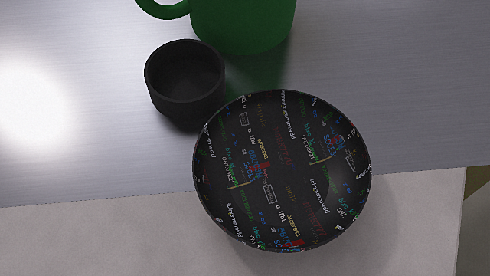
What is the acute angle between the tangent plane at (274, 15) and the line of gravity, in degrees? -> 1
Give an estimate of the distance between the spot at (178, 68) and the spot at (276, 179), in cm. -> 11
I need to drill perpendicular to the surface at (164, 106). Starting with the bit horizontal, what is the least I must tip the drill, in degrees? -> 0
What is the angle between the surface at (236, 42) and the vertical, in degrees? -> 2
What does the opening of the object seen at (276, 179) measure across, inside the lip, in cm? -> 10
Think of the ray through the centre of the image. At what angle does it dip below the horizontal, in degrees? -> 61
